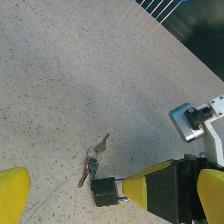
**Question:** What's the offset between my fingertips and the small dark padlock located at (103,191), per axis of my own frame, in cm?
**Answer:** 1.1 centimeters to the left, then 11.6 centimeters down, then 8.7 centimeters forward

